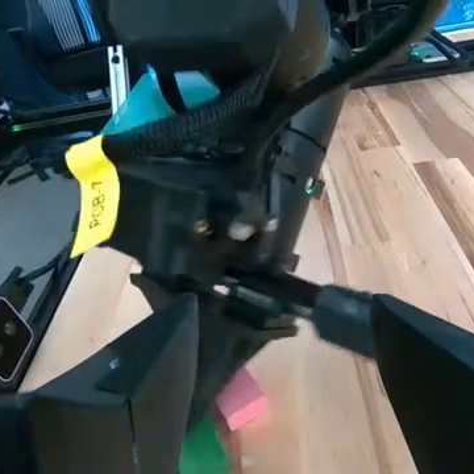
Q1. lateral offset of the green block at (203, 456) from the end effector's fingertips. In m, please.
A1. 0.036m left

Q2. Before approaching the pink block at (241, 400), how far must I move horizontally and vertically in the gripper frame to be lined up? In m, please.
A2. 0.018m left, 0.111m down

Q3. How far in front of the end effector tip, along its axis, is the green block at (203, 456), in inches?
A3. 2.5in

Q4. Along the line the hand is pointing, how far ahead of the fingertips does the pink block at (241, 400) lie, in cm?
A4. 9.2cm

